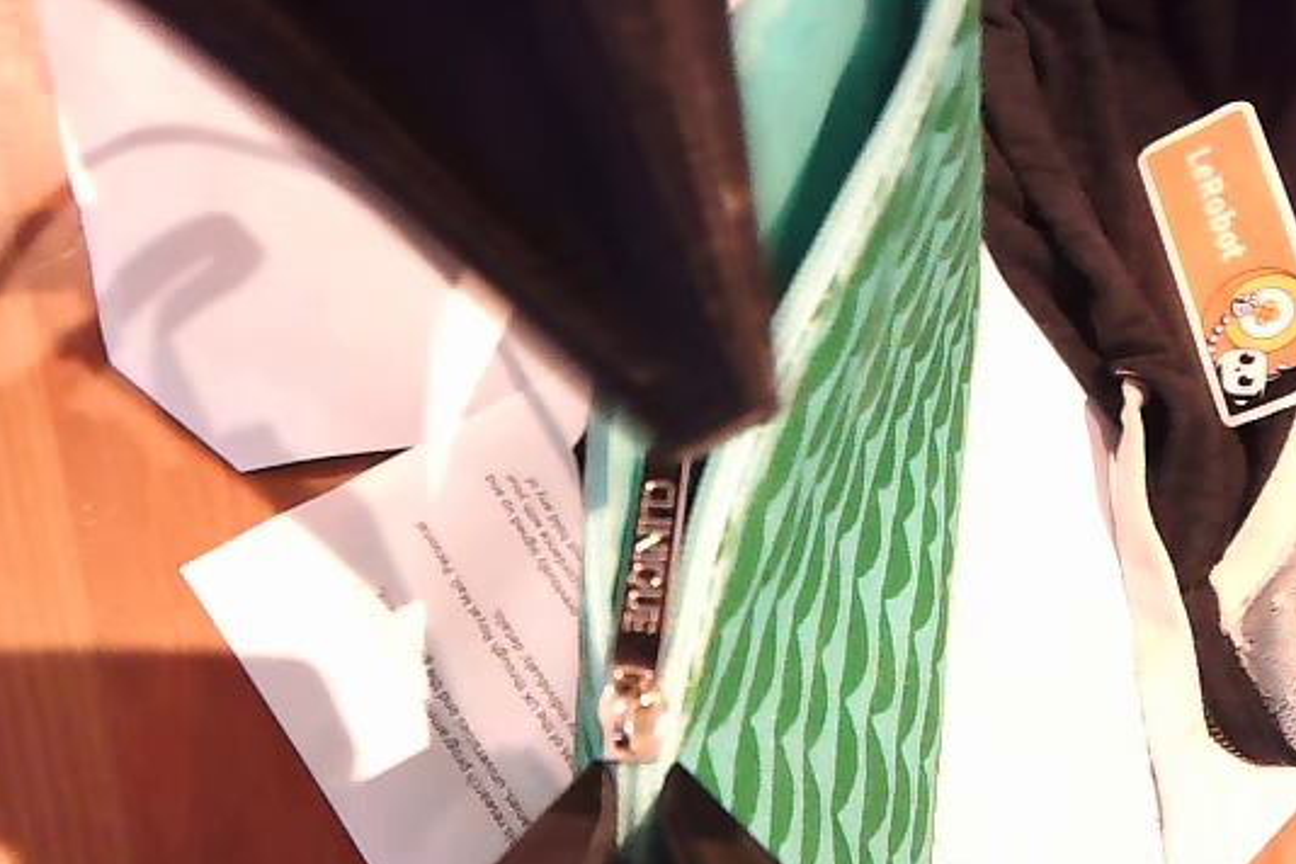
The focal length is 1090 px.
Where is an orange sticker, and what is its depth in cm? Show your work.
Pixel: (1236, 258)
Endpoints: (1195, 122), (1286, 409)
Size in pixels = sqrt((1286 - 1195)^2 + (409 - 122)^2) = 301 px
Physical size: about 10.0 cm
Distance from the camera = focal length * physical size / size in pixels = 1090 * 10.0 / 301 = 36.2 cm
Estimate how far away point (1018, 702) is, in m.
0.290
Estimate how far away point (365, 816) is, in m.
0.231
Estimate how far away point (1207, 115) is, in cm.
35.5
